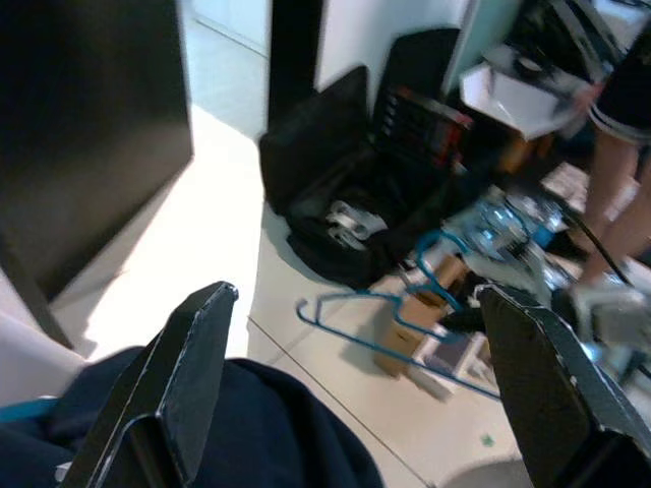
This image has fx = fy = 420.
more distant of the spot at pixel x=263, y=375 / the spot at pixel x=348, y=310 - The spot at pixel x=348, y=310.
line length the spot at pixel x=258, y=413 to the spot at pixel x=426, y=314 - 30.9 in.
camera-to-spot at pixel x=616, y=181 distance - 42.6 in.
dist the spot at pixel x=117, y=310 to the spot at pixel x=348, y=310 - 24.3 in.
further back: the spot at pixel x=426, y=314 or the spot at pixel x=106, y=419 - The spot at pixel x=426, y=314.
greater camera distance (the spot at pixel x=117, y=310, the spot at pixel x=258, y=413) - The spot at pixel x=117, y=310.
